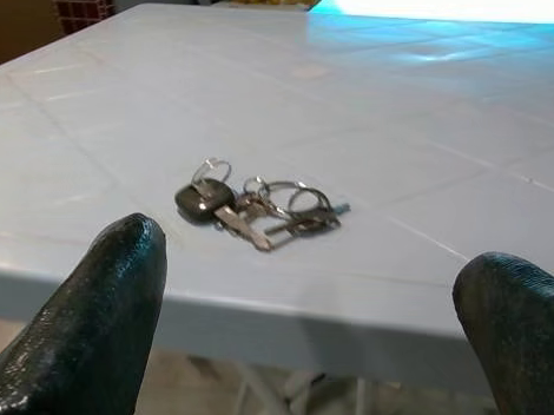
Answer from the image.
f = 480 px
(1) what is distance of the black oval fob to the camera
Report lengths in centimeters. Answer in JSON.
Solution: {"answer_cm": 28.8}
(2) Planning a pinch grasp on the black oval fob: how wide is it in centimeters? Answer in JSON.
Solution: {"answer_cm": 3.2}
